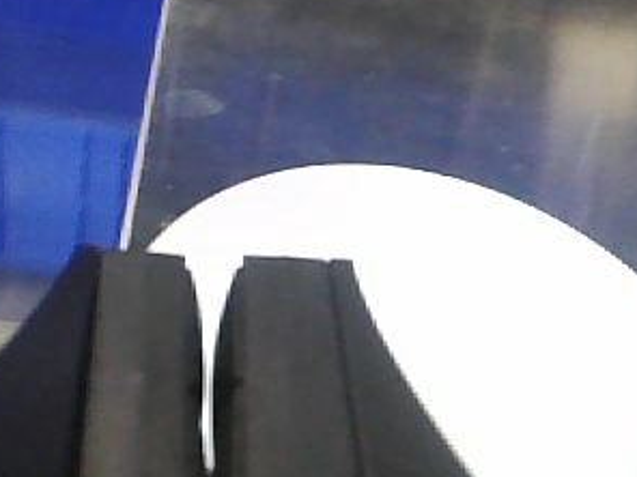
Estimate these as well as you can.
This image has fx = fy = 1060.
Of the spot at (633, 207) and the spot at (427, 379), the one in front from the camera's view is the spot at (427, 379).
Measured from the camera, the spot at (300, 411) is 92 mm away.
Checking the spot at (401, 237) against the spot at (67, 413), the farther from the camera turns out to be the spot at (401, 237).
Measured from the camera, the spot at (536, 179) is 423 mm away.
The distance between the lens and the spot at (551, 157) is 433 mm.
The segment joining the spot at (536, 179) and the spot at (300, 411) has a length of 344 mm.
Measured in 3D, the distance from the spot at (401, 237) to the spot at (427, 379) is 57 mm.
Taking depth into account, the spot at (67, 413) and the spot at (633, 207) are 363 mm apart.
